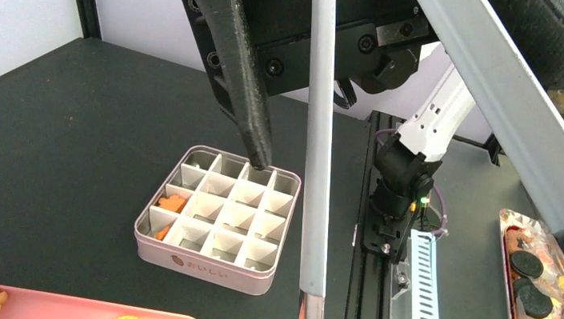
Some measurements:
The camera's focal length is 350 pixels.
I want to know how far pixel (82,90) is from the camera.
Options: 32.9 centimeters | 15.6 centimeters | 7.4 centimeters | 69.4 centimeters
69.4 centimeters
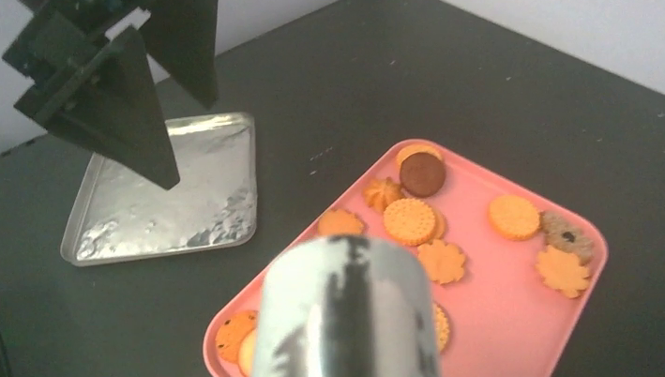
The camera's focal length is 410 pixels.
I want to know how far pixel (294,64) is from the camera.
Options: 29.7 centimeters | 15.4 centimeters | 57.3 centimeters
57.3 centimeters
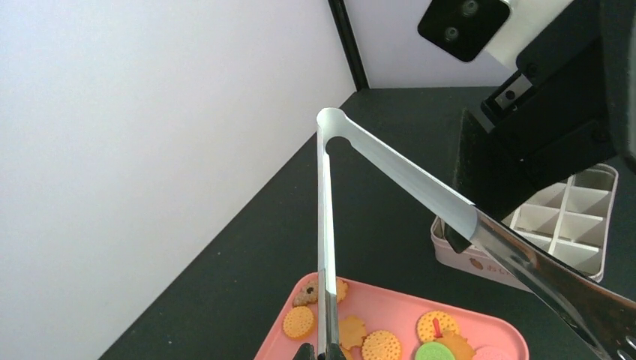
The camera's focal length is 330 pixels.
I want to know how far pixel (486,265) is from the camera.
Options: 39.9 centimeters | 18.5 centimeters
39.9 centimeters
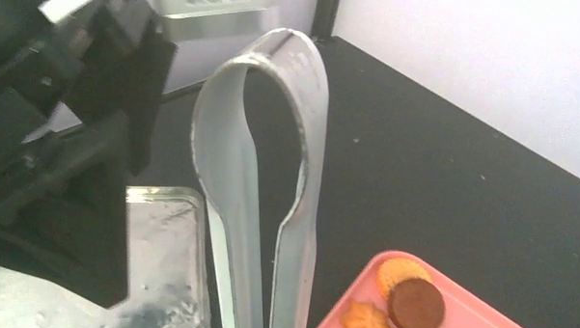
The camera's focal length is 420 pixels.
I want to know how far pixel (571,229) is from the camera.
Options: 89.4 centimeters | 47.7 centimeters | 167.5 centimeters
47.7 centimeters
